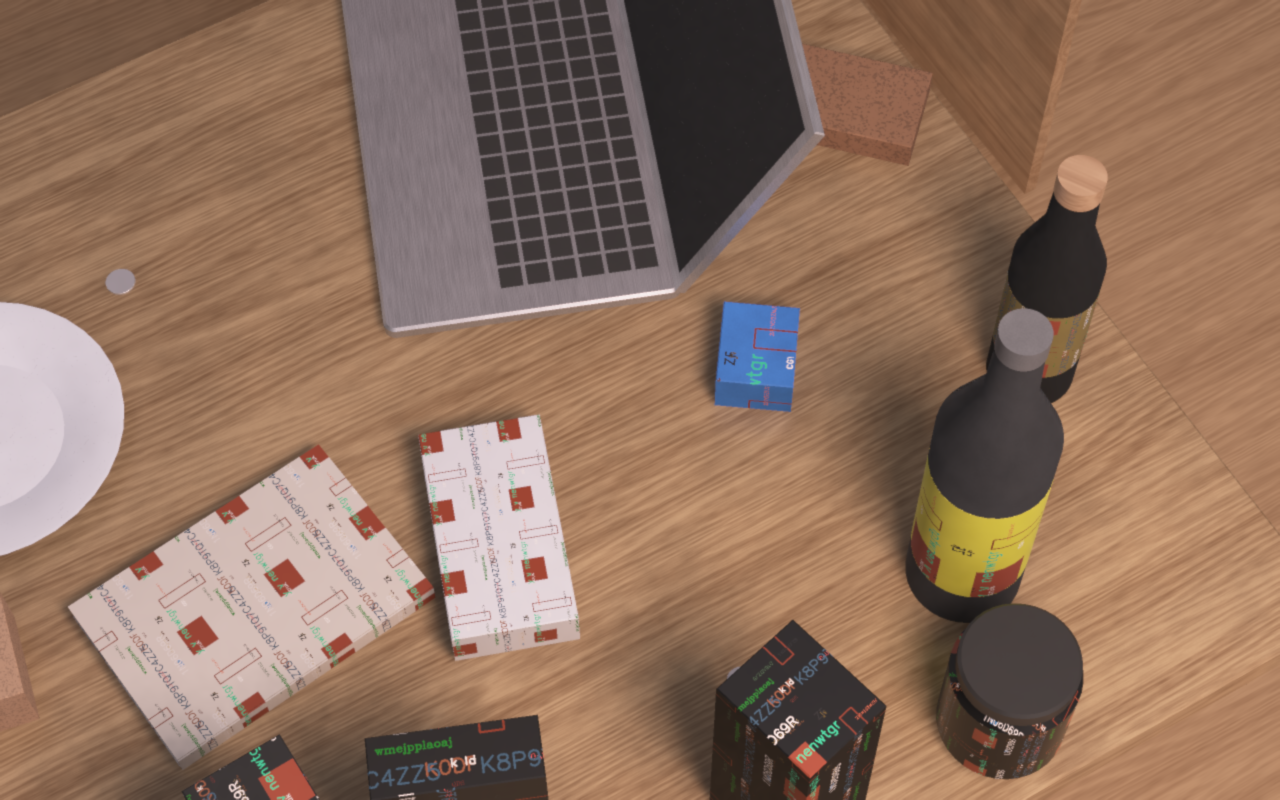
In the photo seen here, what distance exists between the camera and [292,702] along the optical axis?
4.956 ft

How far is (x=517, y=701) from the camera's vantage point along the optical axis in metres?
1.510

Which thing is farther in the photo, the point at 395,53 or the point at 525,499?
the point at 395,53

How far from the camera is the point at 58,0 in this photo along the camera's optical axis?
2.656m

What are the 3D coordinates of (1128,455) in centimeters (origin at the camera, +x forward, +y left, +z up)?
(159.5, -32.8, -3.7)

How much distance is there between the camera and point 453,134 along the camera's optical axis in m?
1.714

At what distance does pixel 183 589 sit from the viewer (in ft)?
5.027

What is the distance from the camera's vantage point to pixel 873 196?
1.699 meters

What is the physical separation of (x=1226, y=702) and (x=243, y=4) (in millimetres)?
1301

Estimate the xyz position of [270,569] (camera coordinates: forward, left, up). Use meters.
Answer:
(1.539, 0.240, -0.110)

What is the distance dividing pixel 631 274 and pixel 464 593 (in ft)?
0.905

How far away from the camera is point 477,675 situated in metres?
1.519

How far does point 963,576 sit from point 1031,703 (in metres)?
0.107

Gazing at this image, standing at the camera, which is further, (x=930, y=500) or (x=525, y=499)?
(x=525, y=499)

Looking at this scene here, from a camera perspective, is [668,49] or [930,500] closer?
[930,500]

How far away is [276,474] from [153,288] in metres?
0.186

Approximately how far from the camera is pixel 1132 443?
159.9 centimetres
